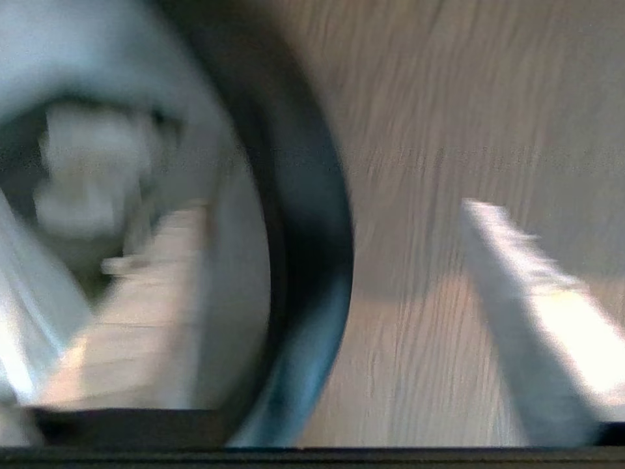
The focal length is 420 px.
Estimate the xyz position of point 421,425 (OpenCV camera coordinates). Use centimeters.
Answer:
(13.8, 24.2, 53.3)

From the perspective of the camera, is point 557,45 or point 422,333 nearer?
point 557,45

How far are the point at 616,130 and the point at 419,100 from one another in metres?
0.201

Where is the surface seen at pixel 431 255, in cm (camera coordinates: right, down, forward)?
(13.0, 2.3, 46.1)

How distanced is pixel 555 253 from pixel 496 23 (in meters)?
0.246

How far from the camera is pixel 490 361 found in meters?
0.505

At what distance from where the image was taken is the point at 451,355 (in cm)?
50.1

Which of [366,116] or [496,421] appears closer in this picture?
[366,116]

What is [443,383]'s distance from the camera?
20.21 inches

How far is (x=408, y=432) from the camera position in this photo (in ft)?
1.759

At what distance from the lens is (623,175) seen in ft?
1.435

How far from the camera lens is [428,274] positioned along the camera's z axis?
468 millimetres

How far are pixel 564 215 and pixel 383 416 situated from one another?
1.035 feet

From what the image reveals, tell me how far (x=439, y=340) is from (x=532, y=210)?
0.580 feet

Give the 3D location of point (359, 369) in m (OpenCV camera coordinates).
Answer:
(0.056, 0.161, 0.505)

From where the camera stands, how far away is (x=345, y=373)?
1.651 ft

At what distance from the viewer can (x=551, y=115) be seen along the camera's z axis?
16.52 inches

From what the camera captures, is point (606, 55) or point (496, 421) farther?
point (496, 421)

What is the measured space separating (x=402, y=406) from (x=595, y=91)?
0.404 m

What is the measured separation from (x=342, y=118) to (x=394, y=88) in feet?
0.191

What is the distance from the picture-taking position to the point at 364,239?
45.5cm
